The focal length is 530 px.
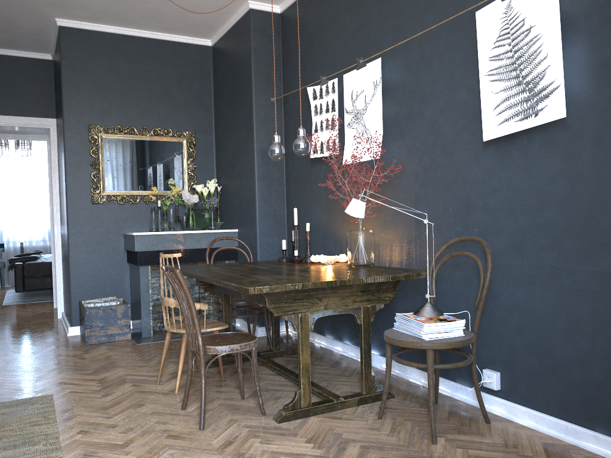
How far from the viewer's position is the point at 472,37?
2821 millimetres

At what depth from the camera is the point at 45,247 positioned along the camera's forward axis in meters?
10.0

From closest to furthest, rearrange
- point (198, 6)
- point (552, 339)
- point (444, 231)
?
1. point (552, 339)
2. point (444, 231)
3. point (198, 6)

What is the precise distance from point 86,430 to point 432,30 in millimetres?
2891

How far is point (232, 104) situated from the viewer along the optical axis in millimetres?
5222

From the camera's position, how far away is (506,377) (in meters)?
2.70

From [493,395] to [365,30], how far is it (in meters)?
2.52

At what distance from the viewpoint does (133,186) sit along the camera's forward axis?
5319 mm

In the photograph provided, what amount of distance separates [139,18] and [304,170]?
2.22m

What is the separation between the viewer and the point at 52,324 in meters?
5.71

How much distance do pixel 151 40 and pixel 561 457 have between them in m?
5.08

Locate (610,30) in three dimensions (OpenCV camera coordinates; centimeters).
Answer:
(125, -85, 216)

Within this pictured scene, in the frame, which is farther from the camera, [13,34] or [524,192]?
[13,34]

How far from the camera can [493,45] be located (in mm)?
2584

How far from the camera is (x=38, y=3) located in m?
4.63

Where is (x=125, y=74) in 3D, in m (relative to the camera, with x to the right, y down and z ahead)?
(-1.80, -1.63, 5.29)

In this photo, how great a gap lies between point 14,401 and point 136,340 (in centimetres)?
162

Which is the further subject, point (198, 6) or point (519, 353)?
point (198, 6)

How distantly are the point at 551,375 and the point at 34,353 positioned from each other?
388 cm

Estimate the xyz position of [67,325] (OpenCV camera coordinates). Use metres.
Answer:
(-2.35, 0.87, 5.22)

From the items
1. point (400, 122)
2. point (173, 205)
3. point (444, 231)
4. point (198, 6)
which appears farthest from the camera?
point (173, 205)

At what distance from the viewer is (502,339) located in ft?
8.94

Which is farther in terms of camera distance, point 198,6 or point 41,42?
point 41,42
